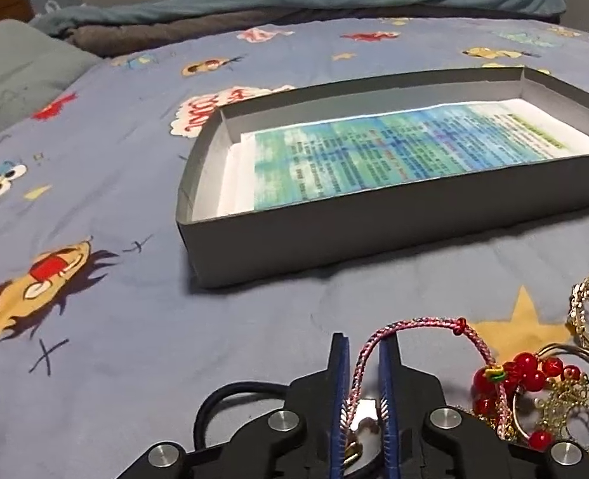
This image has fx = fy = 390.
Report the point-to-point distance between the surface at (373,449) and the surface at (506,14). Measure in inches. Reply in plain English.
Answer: 53.2 in or so.
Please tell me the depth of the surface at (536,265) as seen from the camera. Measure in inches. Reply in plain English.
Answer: Roughly 5.8 in.
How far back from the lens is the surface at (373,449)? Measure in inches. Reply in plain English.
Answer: Its depth is about 4.2 in.
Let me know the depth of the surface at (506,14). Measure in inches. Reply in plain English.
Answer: 38.7 in from the camera.
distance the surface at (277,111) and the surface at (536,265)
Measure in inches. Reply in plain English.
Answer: It's about 9.4 in.
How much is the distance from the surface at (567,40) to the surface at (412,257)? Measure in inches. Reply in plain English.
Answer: 34.9 in or so.
